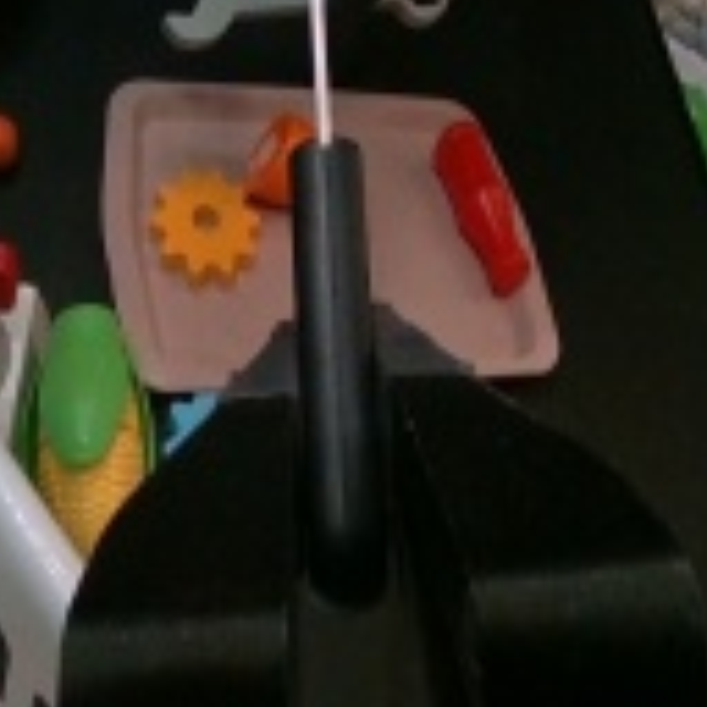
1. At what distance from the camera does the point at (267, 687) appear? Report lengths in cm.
7.5 centimeters
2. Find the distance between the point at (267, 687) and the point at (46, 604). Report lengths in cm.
14.2 centimeters
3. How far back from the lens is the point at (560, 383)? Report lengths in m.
0.441 meters
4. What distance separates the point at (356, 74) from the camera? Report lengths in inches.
19.8 inches
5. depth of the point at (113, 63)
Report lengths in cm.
43.0 centimeters
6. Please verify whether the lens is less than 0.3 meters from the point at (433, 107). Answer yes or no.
no
